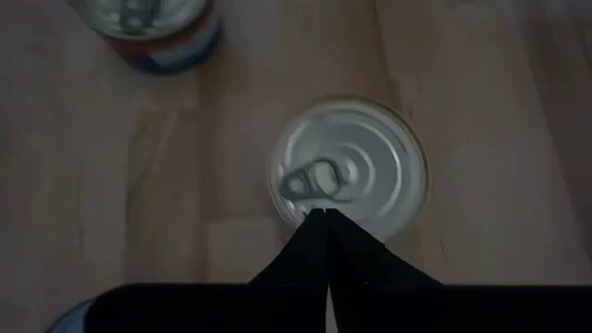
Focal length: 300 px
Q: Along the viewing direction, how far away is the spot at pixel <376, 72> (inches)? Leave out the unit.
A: 8.7
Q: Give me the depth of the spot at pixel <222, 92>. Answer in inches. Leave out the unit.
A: 8.3
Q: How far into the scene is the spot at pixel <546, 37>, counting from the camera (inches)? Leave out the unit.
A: 9.3
